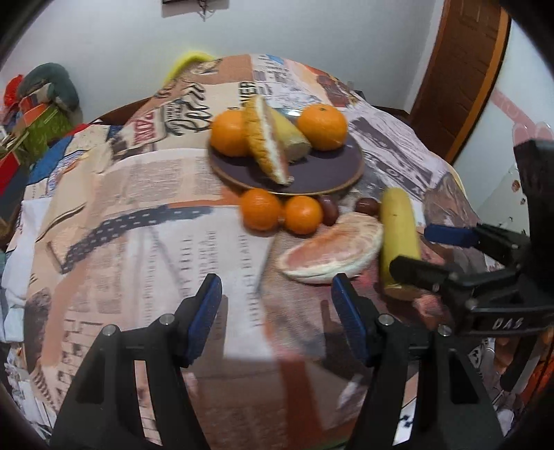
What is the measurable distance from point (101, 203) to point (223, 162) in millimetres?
163

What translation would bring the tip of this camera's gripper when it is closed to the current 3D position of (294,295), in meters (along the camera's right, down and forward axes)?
(0.012, 0.017, 0.017)

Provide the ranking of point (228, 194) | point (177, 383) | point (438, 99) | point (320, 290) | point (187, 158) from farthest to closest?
point (438, 99) → point (187, 158) → point (228, 194) → point (320, 290) → point (177, 383)

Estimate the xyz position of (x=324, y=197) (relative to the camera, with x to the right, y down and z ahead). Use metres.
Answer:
(0.043, -0.024, 0.191)

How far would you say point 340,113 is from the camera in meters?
0.24

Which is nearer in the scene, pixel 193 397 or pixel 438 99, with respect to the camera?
pixel 193 397

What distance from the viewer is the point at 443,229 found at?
160mm

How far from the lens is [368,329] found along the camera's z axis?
6.9 cm

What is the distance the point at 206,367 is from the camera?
10.9 centimetres

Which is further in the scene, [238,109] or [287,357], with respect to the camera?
[238,109]

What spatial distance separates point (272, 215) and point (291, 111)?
0.695ft

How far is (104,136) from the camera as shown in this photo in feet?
1.92

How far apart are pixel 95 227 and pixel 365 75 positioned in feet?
6.89

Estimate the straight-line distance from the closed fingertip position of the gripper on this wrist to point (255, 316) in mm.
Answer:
33

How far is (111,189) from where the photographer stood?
0.20 m

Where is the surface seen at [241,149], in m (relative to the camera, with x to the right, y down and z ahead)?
(-0.038, -0.079, 0.214)

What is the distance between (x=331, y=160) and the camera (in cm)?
25.5

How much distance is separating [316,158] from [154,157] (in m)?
0.20

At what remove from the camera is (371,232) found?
0.16m

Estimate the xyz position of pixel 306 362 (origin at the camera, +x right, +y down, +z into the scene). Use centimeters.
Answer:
(1.9, 9.0, 11.6)

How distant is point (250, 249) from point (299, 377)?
0.10 metres

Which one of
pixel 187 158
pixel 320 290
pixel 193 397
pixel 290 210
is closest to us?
pixel 193 397

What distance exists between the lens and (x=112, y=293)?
4.96 inches

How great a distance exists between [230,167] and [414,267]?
0.20m

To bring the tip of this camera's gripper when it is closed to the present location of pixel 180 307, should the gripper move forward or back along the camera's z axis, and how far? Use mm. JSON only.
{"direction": "back", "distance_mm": 49}

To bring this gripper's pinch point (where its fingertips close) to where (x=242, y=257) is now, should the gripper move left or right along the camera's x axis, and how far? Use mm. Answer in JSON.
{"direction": "left", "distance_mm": 27}
